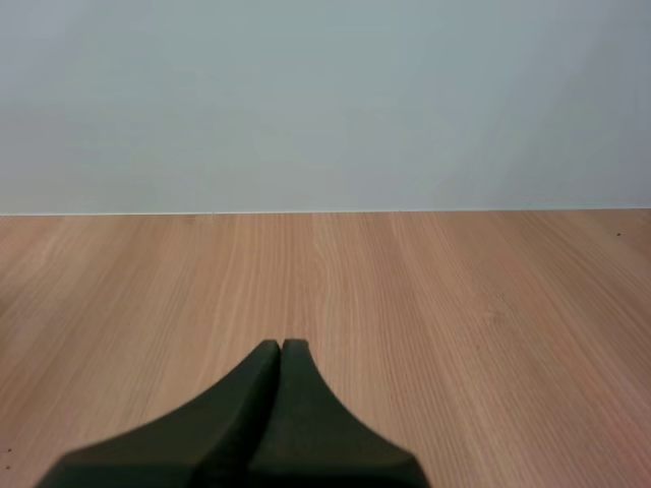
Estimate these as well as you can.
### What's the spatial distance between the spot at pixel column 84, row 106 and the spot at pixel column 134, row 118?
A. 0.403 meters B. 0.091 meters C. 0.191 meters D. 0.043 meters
D

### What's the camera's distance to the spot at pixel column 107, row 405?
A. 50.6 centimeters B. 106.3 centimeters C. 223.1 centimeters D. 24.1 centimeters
D

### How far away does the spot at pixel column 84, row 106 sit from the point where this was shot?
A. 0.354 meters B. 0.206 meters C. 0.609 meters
A

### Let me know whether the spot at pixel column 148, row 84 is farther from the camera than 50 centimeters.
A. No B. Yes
A

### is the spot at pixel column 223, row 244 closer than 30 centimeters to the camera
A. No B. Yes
A

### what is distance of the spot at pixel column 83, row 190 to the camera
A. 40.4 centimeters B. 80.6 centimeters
A

